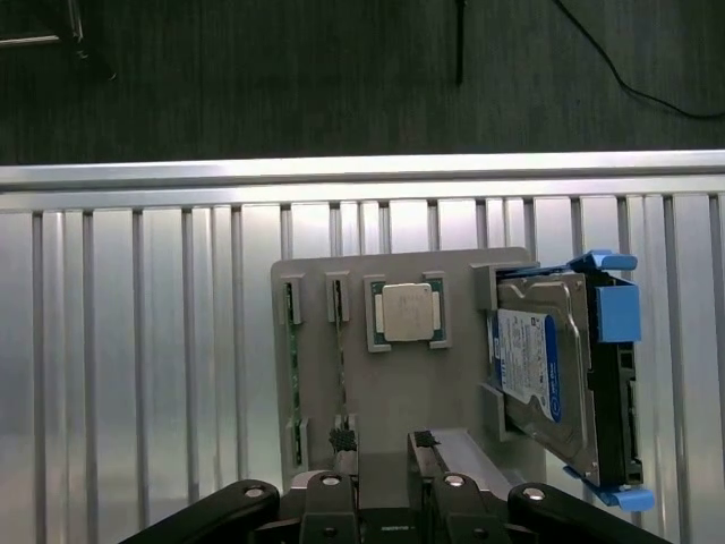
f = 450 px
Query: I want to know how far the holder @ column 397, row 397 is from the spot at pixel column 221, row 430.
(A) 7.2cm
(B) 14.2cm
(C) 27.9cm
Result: B
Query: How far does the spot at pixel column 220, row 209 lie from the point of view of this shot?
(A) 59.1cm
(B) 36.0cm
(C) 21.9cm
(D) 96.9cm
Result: B
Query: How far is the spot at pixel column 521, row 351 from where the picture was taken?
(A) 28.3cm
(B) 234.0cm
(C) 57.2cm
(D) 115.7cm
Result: A
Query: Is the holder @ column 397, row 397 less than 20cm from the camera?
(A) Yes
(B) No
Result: B
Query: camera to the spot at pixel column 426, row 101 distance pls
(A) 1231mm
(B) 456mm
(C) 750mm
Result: A
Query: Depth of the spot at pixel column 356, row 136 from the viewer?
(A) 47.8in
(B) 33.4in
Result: A
